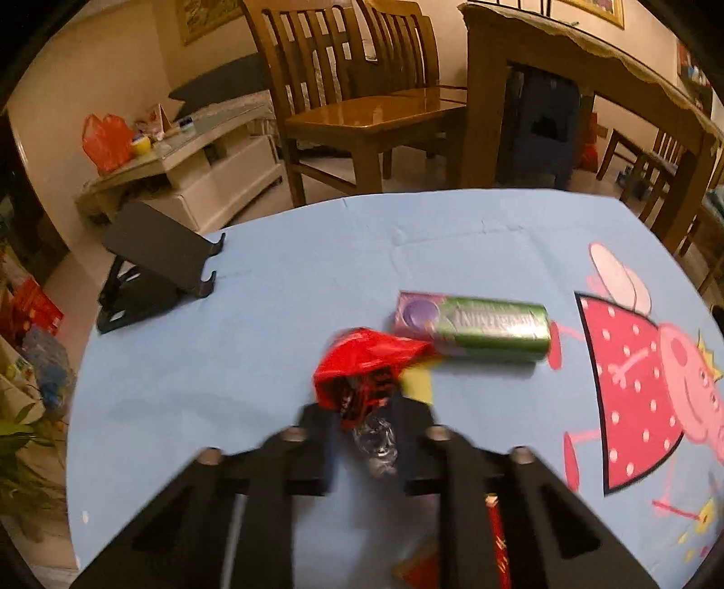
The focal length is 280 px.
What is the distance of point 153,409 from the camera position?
12.9 cm

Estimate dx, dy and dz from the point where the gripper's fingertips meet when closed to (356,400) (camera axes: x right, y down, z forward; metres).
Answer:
(-0.002, -0.002, -0.029)

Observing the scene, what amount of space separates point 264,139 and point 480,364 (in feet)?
4.569

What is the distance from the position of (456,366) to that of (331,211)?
0.162 metres

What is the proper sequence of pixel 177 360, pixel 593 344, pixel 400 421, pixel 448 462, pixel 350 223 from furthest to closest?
pixel 350 223 → pixel 177 360 → pixel 593 344 → pixel 400 421 → pixel 448 462

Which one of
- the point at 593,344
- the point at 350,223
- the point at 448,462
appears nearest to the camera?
the point at 448,462

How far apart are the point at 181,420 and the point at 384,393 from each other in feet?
0.390

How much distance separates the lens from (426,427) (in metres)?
0.084

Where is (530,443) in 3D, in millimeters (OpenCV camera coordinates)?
(79, 62, 104)

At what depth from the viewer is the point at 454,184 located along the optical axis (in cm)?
74.9

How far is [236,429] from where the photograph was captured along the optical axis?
0.122m

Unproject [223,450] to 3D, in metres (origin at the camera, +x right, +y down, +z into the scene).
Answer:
(-0.071, 0.069, 0.115)

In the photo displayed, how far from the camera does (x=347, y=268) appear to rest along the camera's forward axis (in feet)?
0.595

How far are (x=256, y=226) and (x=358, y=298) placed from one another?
0.424 ft

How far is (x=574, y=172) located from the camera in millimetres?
1295

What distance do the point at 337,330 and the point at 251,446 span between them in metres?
0.078

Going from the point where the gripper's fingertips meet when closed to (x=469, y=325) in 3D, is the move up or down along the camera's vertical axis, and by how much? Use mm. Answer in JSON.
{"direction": "up", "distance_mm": 29}

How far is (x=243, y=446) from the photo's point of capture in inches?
4.60

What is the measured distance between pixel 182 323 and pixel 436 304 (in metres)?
0.170

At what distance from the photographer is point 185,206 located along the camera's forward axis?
842mm

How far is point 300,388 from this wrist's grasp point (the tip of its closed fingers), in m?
0.032

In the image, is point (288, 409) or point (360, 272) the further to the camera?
point (360, 272)

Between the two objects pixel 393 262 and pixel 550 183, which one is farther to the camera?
pixel 550 183

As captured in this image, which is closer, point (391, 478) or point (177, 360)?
point (391, 478)

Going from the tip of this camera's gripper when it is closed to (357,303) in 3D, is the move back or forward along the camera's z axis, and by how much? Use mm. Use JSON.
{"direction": "forward", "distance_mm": 33}

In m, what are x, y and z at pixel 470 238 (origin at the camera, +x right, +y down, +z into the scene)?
(0.078, -0.054, 0.186)

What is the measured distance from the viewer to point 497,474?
2.50 inches
